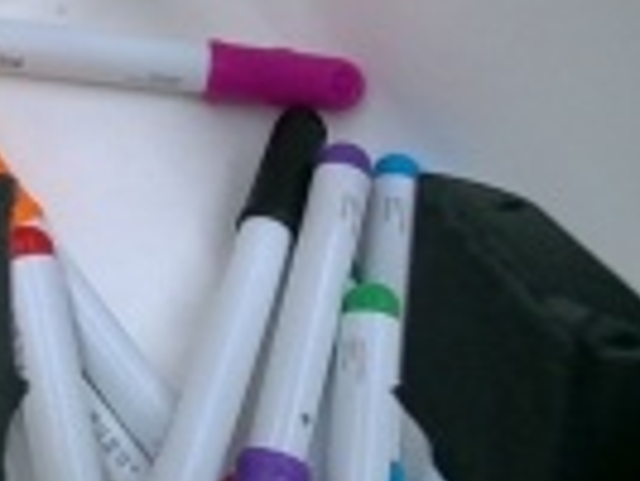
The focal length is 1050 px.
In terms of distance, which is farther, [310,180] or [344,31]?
[344,31]

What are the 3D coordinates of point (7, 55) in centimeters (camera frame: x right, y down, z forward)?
(-8.8, -5.2, 28.2)

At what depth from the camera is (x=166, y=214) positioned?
0.291 metres

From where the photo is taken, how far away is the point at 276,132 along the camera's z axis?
302mm

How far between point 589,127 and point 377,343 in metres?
0.073

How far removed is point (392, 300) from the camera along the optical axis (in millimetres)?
277

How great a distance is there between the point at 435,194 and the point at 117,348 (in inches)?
6.85

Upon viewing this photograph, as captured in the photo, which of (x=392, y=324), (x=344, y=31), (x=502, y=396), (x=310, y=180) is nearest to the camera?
(x=502, y=396)

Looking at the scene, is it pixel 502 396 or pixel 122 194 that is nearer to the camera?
pixel 502 396

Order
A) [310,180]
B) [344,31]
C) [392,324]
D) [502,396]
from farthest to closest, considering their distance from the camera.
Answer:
[344,31] → [310,180] → [392,324] → [502,396]

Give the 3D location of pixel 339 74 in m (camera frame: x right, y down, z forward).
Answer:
(0.005, -0.049, 0.310)

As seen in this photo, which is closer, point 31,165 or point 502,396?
point 502,396

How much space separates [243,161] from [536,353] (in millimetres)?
231

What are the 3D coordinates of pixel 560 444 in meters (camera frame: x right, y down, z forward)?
(0.016, 0.014, 0.078)

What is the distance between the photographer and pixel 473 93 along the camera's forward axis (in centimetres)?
29.0

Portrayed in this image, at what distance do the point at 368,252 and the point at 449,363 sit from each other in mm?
198

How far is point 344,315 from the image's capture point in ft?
0.894

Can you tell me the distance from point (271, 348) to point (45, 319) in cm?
5.7

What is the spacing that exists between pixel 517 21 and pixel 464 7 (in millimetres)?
16

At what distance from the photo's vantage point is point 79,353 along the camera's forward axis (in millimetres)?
250

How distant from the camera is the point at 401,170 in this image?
1.007 feet

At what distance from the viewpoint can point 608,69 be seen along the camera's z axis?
0.838ft

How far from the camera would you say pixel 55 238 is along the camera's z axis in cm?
27.7
